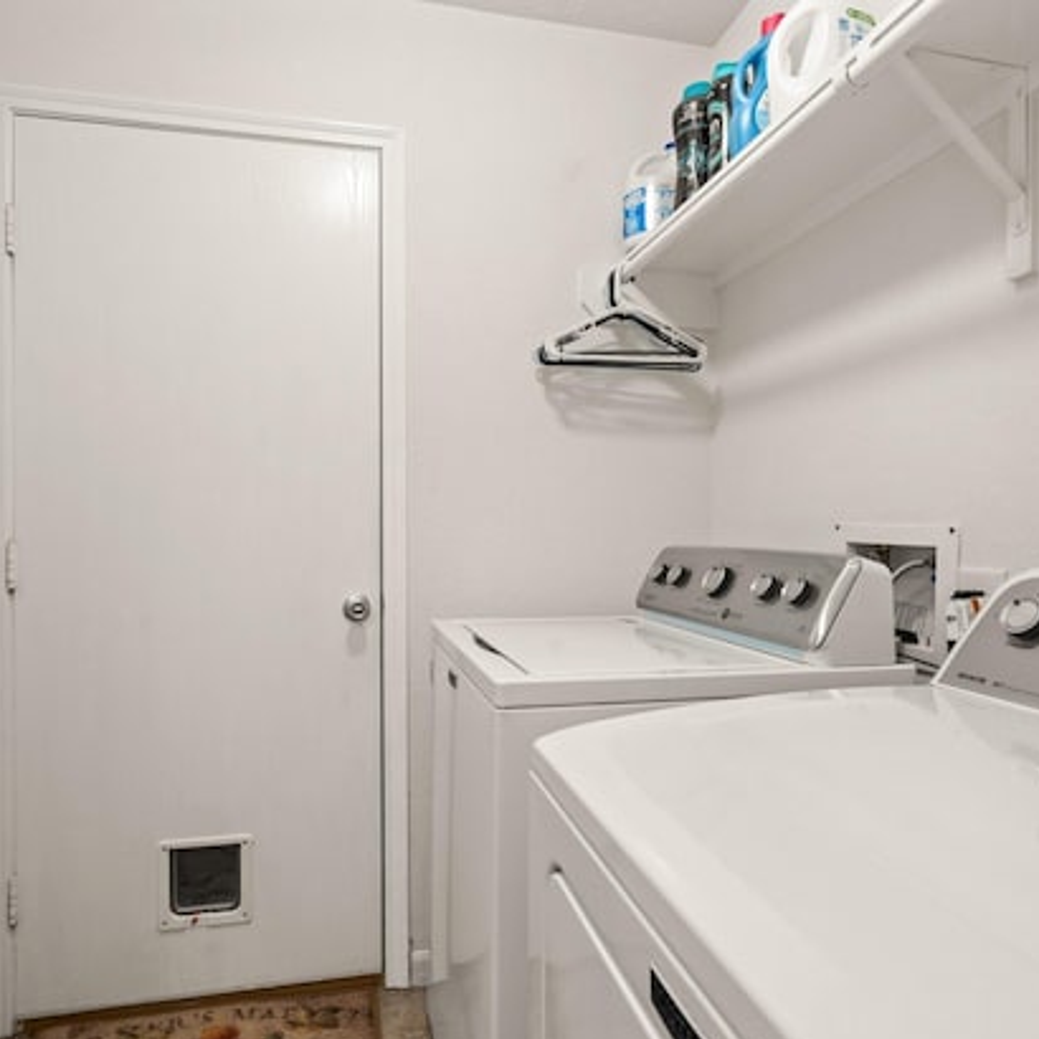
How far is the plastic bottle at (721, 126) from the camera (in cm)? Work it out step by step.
Edges: (723, 64), (717, 172)
Actual size ≈ 23.3 cm
Size in the image = √((723 - 717)² + (172 - 64)²) = 108 px
Focal length ≈ 720 px
Distance = focal length × actual size / size in the image = 720 × 23.3 / 108 = 155.3 cm
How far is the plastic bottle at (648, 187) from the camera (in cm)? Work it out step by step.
Edges: (670, 142), (626, 245)
Actual size ≈ 28.5 cm
Size in the image = √((670 - 626)² + (245 - 142)²) = 112 px
Distance = focal length × actual size / size in the image = 720 × 28.5 / 112 = 183.2 cm
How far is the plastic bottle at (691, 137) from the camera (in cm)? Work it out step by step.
Edges: (690, 84), (687, 200)
Actual size ≈ 26.1 cm
Size in the image = √((690 - 687)² + (200 - 84)²) = 116 px
Distance = focal length × actual size / size in the image = 720 × 26.1 / 116 = 162.0 cm
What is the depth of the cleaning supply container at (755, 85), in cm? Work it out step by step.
Edges: (780, 12), (732, 158)
Actual size ≈ 29.9 cm
Size in the image = √((780 - 732)² + (158 - 12)²) = 154 px
Distance = focal length × actual size / size in the image = 720 × 29.9 / 154 = 139.8 cm
